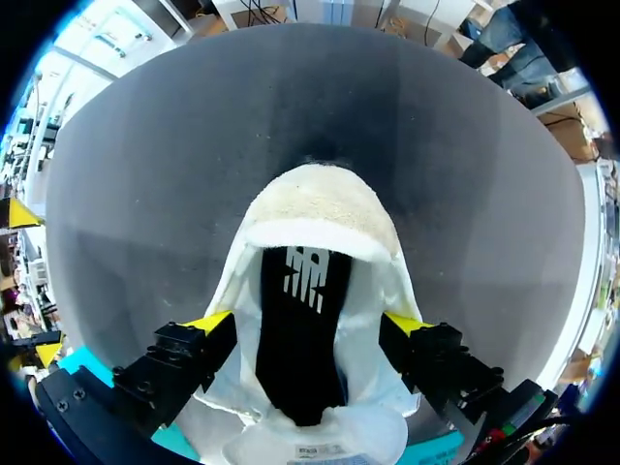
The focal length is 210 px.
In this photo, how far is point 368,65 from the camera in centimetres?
15.2

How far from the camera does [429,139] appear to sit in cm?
15.7

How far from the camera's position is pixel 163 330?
0.200 feet

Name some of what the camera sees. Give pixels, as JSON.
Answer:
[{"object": "shoe", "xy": [320, 207]}, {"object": "black insole", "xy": [299, 329]}]

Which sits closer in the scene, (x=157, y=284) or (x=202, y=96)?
(x=202, y=96)

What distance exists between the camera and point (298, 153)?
0.166m

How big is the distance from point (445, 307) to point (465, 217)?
95 mm

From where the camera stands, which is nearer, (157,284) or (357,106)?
(357,106)

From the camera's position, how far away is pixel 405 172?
0.532 feet

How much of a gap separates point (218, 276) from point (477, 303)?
28.5 cm

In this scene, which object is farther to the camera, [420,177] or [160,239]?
[160,239]

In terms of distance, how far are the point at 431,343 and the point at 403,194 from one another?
135 mm

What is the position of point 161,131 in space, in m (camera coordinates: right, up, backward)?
(-0.173, 0.124, -0.170)

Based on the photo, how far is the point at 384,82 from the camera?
153 millimetres

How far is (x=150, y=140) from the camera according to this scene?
17.2 cm

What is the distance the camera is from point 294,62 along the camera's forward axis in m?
0.156

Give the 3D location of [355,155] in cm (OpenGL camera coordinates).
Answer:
(4.0, 7.0, -16.3)

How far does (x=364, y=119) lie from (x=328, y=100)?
3.8 cm
